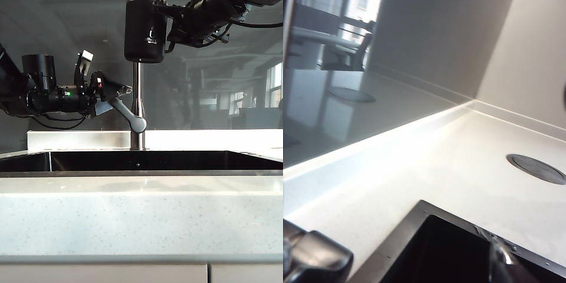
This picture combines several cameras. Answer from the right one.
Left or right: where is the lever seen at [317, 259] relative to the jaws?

left

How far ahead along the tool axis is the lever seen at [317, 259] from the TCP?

about 0.030 meters

